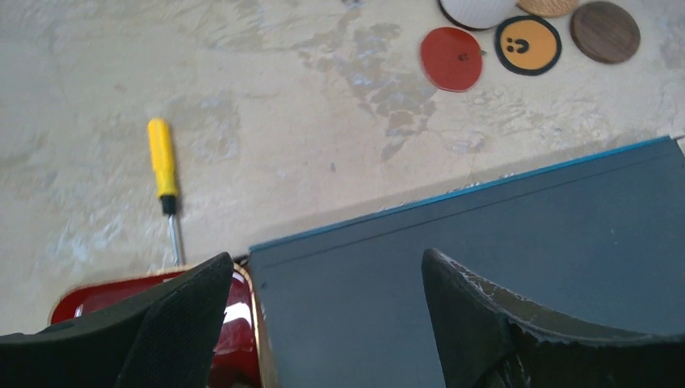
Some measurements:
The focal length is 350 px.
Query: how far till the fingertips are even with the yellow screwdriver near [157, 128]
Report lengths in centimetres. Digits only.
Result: 19.7
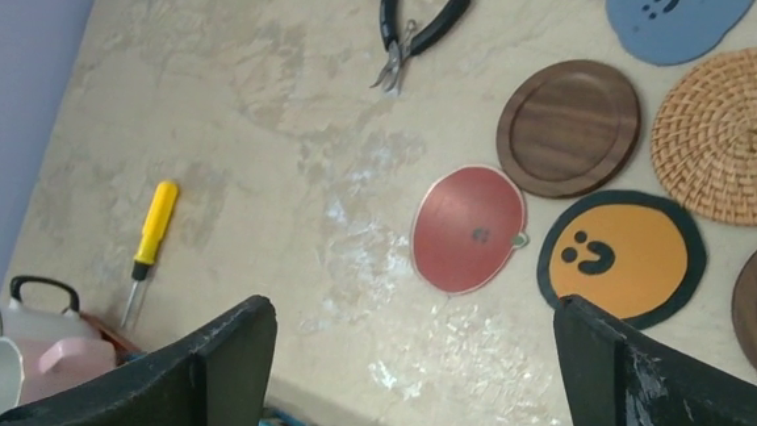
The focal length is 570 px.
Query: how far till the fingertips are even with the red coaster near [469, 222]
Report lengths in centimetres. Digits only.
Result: 16.6
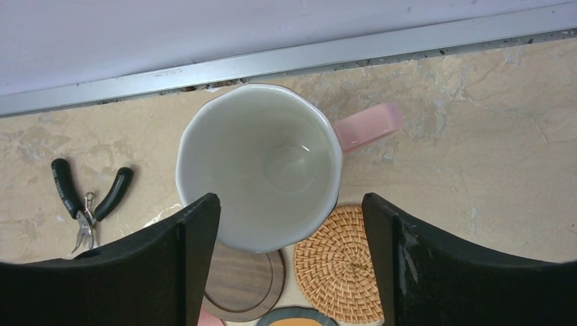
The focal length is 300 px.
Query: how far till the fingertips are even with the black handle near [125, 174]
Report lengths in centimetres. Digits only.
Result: 8.3
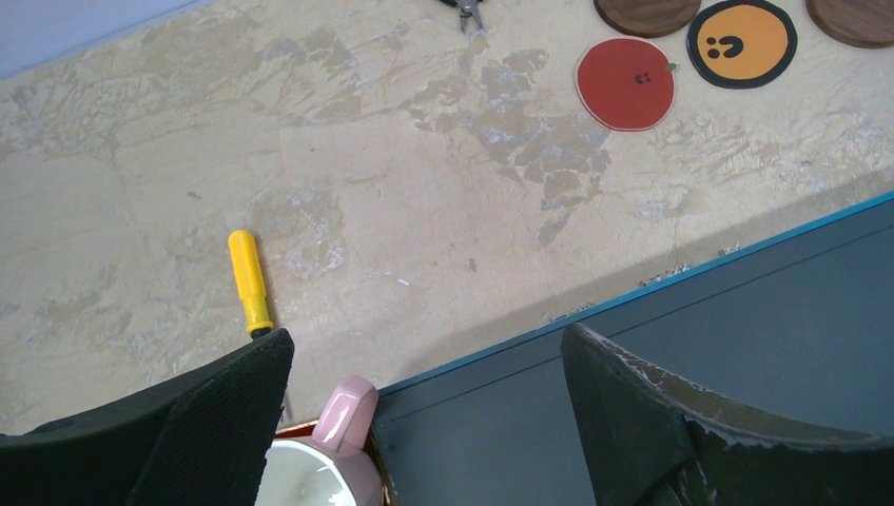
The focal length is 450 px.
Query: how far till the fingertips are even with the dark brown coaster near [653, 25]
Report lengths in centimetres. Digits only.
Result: 31.5
